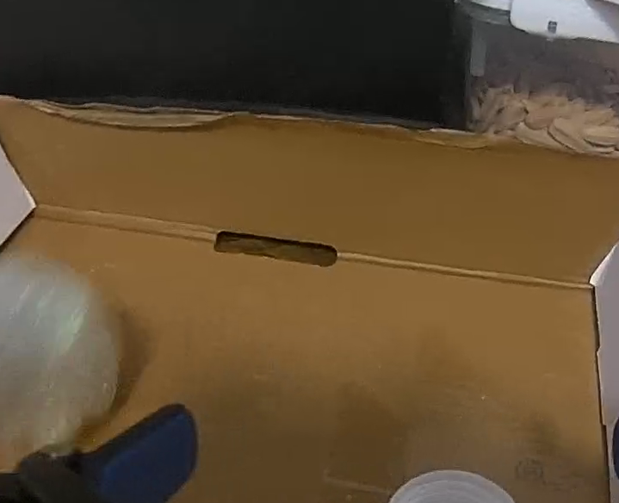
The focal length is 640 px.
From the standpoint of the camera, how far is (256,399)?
0.23m

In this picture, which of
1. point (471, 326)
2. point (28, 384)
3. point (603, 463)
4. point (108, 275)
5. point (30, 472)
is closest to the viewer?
point (30, 472)

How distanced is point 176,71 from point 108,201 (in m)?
0.08

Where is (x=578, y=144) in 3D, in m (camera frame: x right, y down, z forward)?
(0.119, -0.049, 0.264)

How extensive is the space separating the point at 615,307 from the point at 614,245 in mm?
30

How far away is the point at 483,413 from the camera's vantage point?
223 mm

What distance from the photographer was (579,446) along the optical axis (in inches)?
8.16

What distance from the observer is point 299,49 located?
0.850 ft

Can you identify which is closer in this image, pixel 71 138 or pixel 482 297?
pixel 482 297

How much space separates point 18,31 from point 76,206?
0.315ft

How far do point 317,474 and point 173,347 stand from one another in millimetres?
83

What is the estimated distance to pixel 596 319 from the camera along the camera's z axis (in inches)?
9.99

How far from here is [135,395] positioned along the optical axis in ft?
0.78

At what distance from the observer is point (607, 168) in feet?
0.76

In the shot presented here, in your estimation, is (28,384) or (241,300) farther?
(241,300)

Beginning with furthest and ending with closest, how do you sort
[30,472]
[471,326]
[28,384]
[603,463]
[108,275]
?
[108,275]
[471,326]
[28,384]
[603,463]
[30,472]

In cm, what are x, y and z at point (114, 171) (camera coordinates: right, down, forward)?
(-9.5, -3.8, 29.9)

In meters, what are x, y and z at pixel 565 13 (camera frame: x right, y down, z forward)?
(0.097, -0.094, 0.223)

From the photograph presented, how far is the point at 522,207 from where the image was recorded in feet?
0.83

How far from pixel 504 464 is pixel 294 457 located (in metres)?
0.07

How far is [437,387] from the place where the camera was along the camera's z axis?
233 mm

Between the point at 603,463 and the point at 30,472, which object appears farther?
the point at 603,463

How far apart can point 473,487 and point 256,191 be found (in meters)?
0.16
